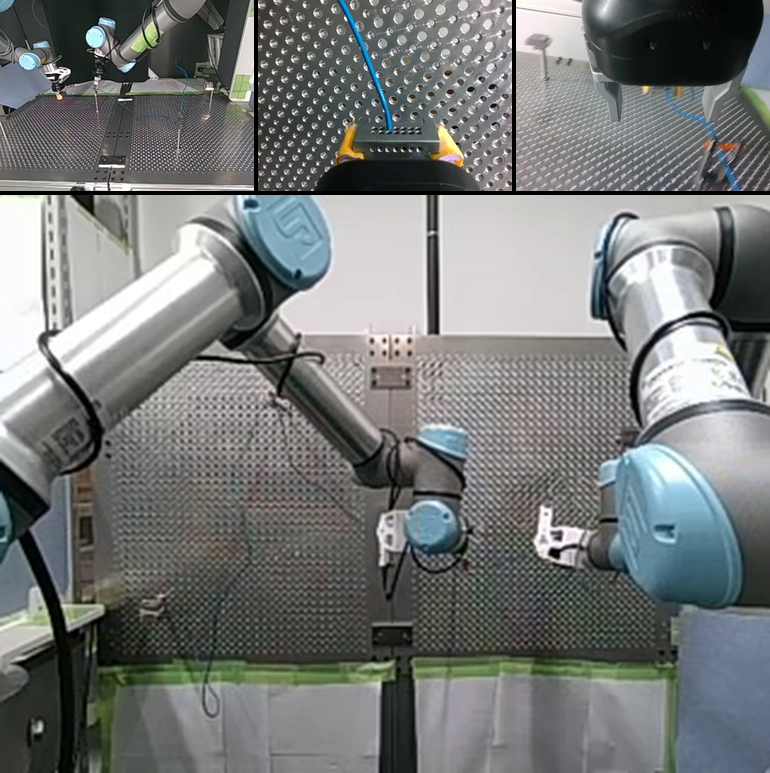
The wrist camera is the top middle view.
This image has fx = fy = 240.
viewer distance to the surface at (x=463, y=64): 9in
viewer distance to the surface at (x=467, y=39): 9in
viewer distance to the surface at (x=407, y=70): 10in
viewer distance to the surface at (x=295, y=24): 10in
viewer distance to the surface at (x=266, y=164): 13in
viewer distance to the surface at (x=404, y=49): 9in
